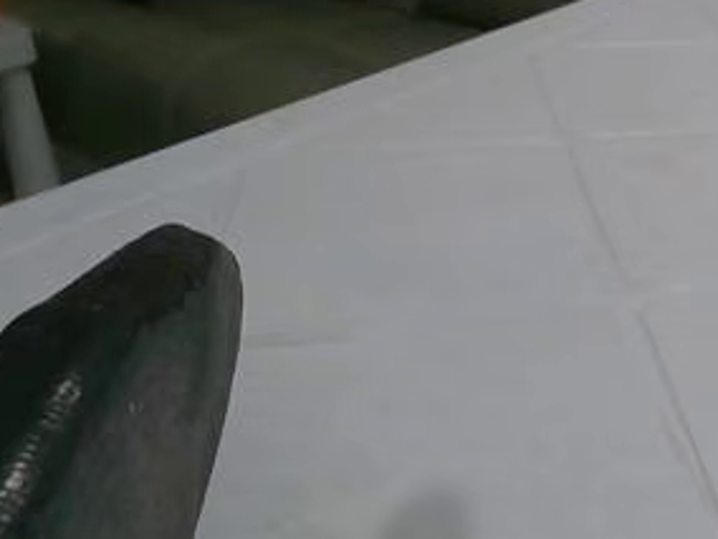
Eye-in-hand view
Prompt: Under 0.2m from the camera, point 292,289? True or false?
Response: False

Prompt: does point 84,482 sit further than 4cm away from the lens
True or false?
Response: True

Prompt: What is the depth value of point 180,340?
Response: 8.5cm

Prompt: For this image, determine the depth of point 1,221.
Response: 30.3cm

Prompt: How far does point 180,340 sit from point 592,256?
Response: 21.6cm

